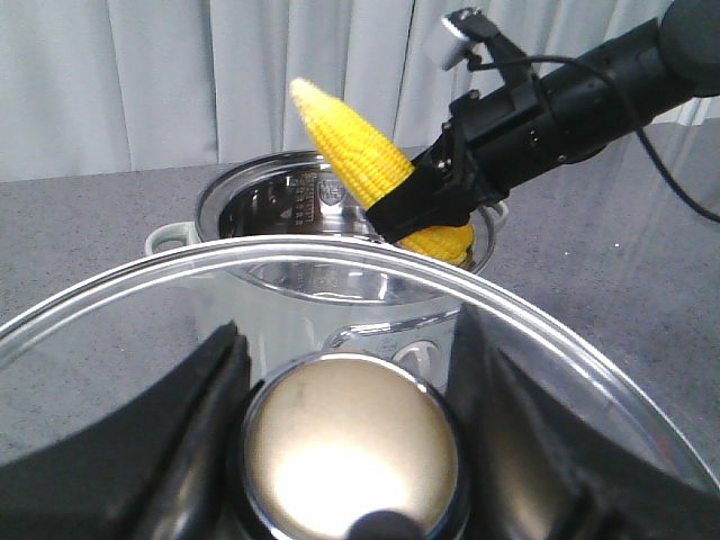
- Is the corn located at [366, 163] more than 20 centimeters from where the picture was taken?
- yes
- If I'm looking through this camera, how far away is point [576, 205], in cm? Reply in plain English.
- Depth: 79.6 centimeters.
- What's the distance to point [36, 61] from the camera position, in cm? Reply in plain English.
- It's 63.8 centimeters away.
